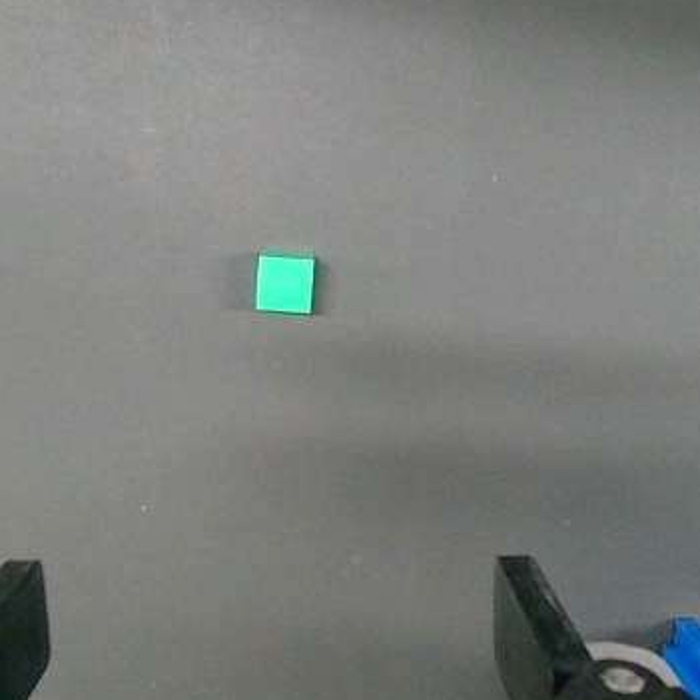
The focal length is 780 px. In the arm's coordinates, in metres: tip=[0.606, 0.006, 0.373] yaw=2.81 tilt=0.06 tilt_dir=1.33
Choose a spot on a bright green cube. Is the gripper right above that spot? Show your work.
Bright green cube: at (286, 274)
Spot straight below the gripper: (303, 325)
Error right in the picture ≈ -0.010 m
Error up in the picture ≈ 0.039 m
Picture right, in the arm's axes = (cos(yaw), sin(yaw)) = (cos(2.81), sin(2.81)) = (-0.946, 0.326)
Picture up, in the arm's axes = (-sin(yaw), cos(yaw)) = (-0.326, -0.946)
Move = error right × picture right + error up × picture up = -0.010 × (-0.946, 0.326) + 0.039 × (-0.326, -0.946) = (-0.003, -0.040) m
Goal = tip + move = (0.606, 0.006) + (-0.003, -0.040) = (0.603, -0.034) m
Length of the move = √((-0.003)² + (-0.040)²) = 0.040 m
Lined up (within 0.02 m)? 0.040 ≥ 0.02, so no
